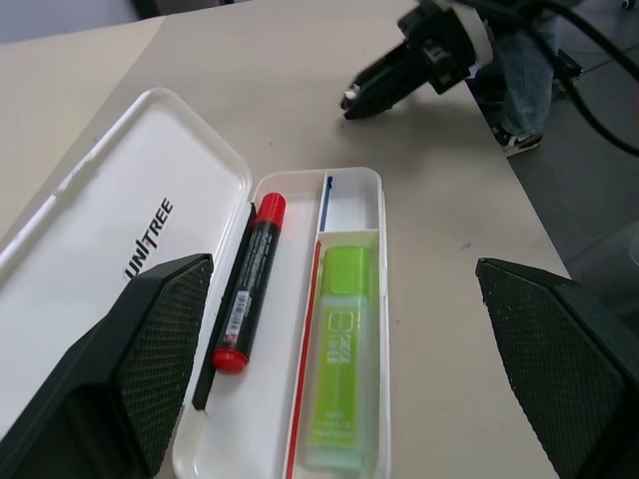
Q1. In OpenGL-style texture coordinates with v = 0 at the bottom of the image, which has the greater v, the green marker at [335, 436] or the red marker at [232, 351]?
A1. the red marker

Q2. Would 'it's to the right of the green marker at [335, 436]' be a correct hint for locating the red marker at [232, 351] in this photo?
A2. no

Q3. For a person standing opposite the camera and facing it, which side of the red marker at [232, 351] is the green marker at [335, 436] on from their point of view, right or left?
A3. left

